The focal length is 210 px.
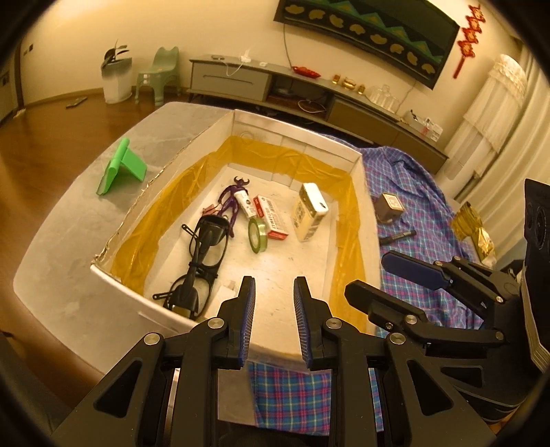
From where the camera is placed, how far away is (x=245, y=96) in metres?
1.353

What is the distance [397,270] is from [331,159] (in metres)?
0.231

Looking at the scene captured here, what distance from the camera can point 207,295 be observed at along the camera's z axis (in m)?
0.238

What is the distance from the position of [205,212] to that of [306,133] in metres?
0.194

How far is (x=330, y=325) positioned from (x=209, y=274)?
201 mm

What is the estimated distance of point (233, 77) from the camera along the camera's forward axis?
1231mm

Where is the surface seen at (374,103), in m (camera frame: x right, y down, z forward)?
(0.824, -0.994, 1.337)

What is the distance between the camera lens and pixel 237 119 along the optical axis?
0.307 m

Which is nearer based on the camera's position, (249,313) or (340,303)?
(249,313)

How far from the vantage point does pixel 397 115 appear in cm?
148.8

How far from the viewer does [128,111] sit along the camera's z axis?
132.3 centimetres

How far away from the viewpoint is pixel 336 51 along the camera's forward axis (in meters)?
1.196

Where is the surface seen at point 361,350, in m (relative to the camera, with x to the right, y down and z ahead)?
(0.032, 0.043, 0.061)

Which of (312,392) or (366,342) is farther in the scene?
(312,392)

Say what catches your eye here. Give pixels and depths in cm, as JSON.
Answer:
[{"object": "box", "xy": [356, 162], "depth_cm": 31.2}]

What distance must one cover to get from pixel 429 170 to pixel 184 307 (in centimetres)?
205.8

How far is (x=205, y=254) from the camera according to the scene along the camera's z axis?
245 mm

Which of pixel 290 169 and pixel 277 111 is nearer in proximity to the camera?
pixel 290 169
